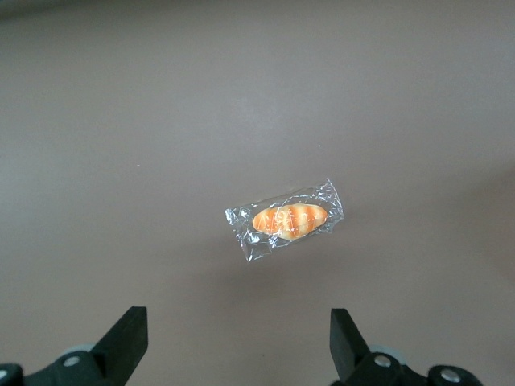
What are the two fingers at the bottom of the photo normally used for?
Gripping and picking up objects
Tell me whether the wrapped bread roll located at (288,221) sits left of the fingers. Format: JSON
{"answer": false}
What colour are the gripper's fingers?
Black
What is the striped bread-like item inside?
A clear plastic wrapper
